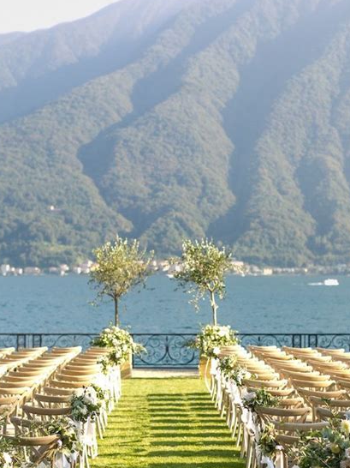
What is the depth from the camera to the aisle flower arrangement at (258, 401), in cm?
872.7
